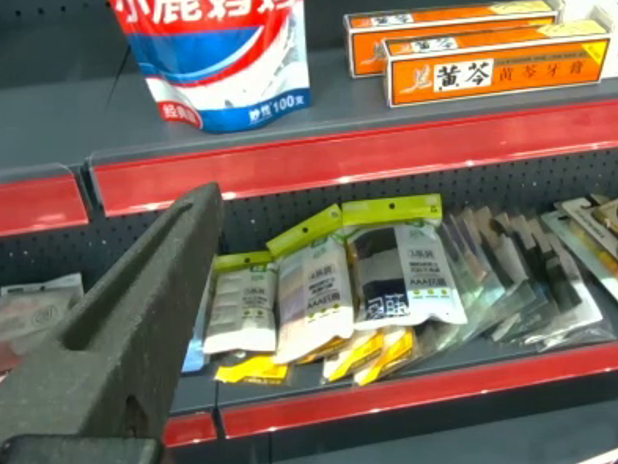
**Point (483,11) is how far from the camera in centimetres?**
roughly 44.0 centimeters

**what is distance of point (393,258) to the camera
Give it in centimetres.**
roughly 71.8 centimeters

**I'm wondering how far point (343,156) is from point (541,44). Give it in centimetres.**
roughly 18.0 centimeters

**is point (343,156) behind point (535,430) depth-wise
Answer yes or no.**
no

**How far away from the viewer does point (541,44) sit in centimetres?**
roughly 39.2 centimeters

